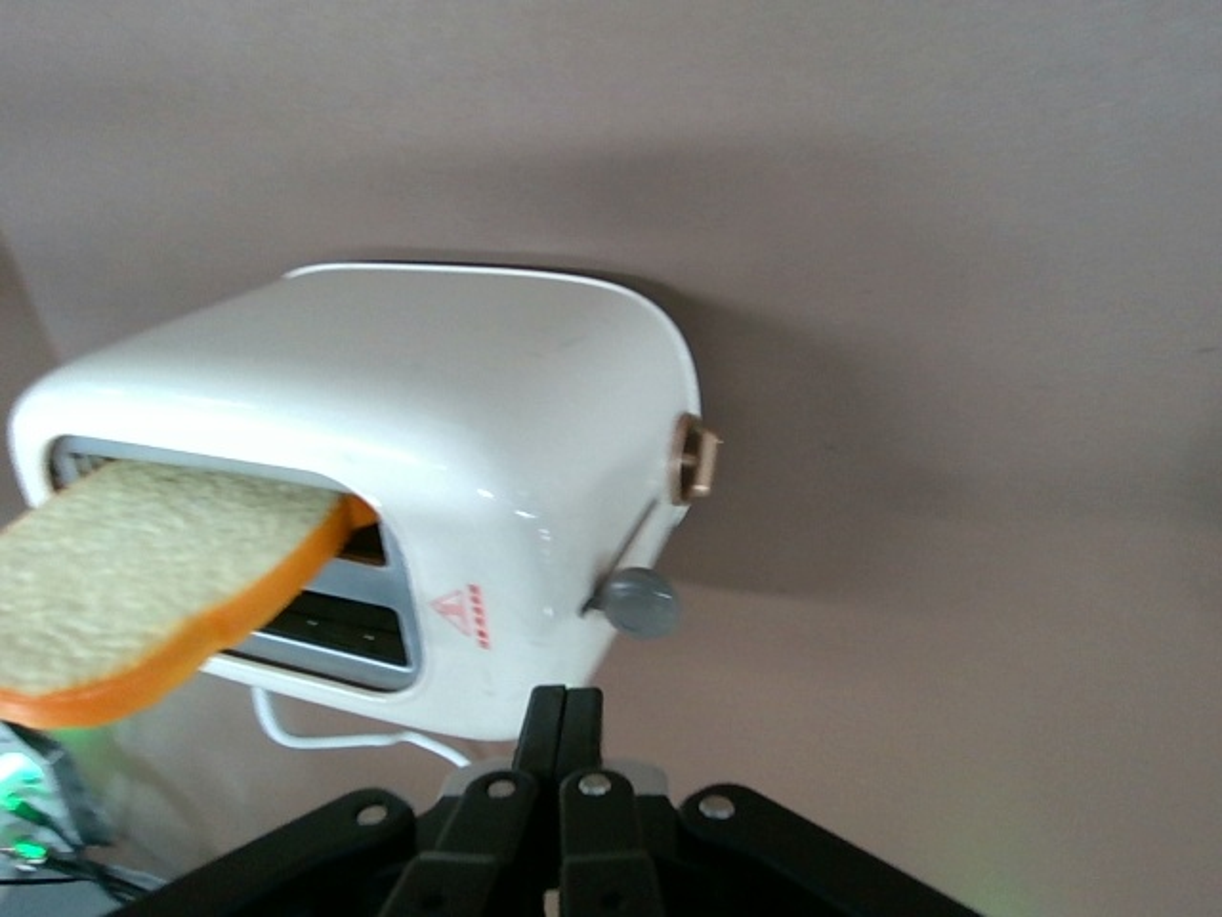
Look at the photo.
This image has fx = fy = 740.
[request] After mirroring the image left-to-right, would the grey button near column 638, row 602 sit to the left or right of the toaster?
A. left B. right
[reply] A.
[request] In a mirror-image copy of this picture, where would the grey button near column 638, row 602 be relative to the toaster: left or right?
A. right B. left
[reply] B.
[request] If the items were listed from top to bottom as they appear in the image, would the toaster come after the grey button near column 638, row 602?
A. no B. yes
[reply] A.
